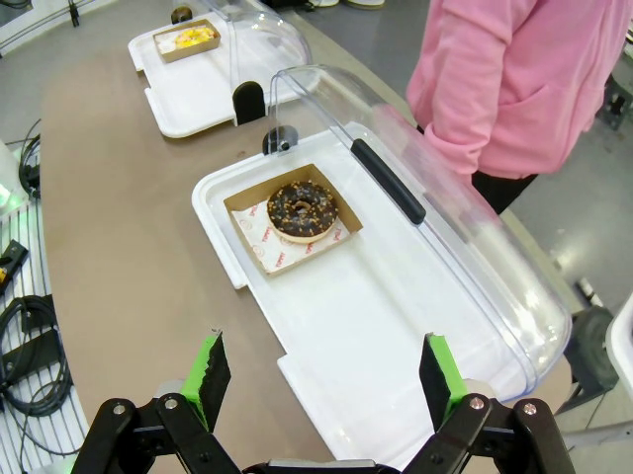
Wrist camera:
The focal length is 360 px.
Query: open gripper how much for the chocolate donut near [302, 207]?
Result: 0.089 metres
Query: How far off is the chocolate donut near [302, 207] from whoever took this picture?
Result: 0.477 metres
